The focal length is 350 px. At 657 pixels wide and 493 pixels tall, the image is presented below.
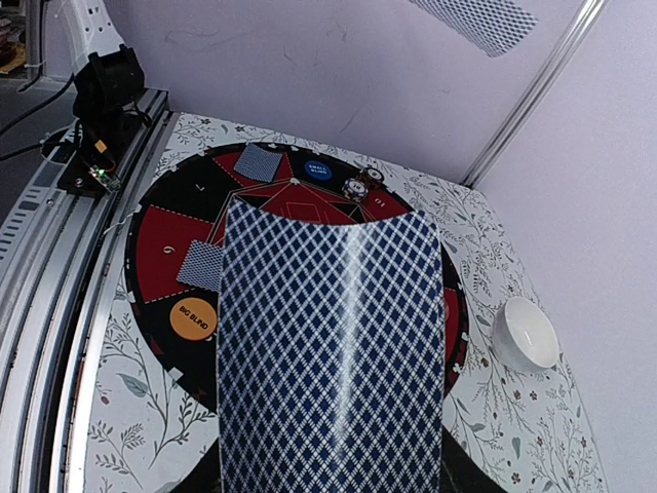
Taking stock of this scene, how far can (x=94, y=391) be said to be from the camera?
245 millimetres

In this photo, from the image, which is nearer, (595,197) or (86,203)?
(86,203)

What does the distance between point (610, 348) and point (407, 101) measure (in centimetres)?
61.3

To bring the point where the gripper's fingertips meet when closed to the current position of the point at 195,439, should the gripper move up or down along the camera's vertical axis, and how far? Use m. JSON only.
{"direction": "down", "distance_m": 0.118}

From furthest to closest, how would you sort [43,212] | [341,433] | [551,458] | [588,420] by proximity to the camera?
[588,420] > [551,458] > [43,212] > [341,433]

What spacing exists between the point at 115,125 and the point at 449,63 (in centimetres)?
60.7

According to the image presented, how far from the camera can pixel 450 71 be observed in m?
0.626

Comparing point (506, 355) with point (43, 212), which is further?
point (506, 355)

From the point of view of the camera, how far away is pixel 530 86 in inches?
25.50

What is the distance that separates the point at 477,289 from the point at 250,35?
1.945 feet

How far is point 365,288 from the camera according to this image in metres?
0.081

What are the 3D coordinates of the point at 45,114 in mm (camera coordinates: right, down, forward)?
(-478, -219, 424)

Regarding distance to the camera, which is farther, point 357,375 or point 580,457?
point 580,457

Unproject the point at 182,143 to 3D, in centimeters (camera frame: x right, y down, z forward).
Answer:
(-23.5, -16.1, 50.7)

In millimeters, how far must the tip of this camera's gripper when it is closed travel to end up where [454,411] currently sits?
351

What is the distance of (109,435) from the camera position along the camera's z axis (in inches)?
8.94

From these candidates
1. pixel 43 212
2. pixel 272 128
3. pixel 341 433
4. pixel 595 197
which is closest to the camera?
pixel 341 433

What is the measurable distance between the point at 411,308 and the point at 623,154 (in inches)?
25.76

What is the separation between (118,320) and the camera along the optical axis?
0.298m

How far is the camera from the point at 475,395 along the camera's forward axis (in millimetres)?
400

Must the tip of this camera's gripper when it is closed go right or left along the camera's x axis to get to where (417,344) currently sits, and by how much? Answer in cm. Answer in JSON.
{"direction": "right", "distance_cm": 1.8}

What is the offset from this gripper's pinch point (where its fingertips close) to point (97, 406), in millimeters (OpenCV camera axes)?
(-207, 90, 145)

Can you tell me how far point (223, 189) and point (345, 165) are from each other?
0.246m

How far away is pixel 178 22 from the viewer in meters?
0.494

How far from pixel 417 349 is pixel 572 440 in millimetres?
563

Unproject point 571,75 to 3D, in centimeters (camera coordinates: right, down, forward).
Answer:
(51.6, -36.1, 56.4)

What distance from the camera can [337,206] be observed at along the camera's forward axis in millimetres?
539
